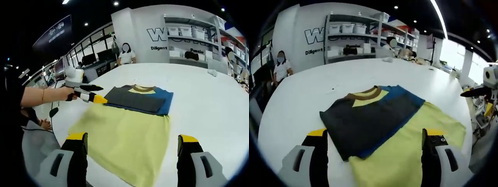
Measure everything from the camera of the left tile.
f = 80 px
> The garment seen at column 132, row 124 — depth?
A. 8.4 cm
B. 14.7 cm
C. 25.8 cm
C.
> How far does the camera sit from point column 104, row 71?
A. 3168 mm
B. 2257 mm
B.
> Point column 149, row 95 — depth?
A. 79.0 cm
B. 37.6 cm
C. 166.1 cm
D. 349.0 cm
B.
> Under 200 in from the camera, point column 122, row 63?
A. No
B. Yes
B.
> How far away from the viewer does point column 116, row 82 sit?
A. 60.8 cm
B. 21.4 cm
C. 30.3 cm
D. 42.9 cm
A.
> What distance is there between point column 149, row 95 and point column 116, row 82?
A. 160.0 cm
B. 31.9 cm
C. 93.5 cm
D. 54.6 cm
B.
